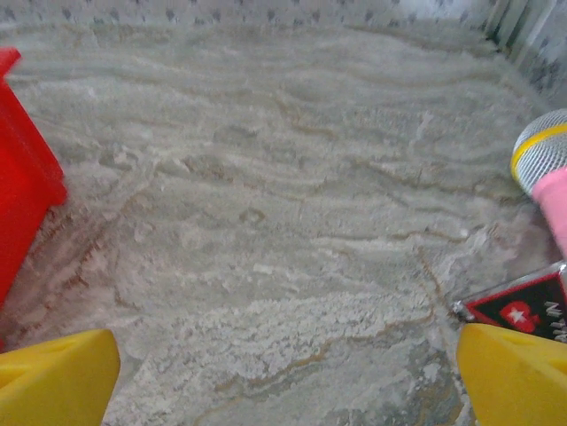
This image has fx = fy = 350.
Q1. depth from camera for point (553,246)
Use cm.
A1. Approx. 19.6 cm.

Q2. Say whether point (13,364) is located less than 20 cm from the camera that shot this.
A2. Yes.

Q3. Estimate the depth separation of point (319,40) relative to point (44,99). Use cm.
A3. Approx. 7.6 cm.

Q4. Need depth of point (436,297) from the camera. Use cm.
A4. Approx. 17.4 cm.

Q5. So how far away from us is point (255,278) in this picture in cm?
A5. Approx. 17.9 cm.

Q6. please estimate depth for point (252,42)
Use cm.
A6. Approx. 34.5 cm.

Q7. Now find how far point (319,40) is from point (255,278). Use cm.
A7. Approx. 27.6 cm.

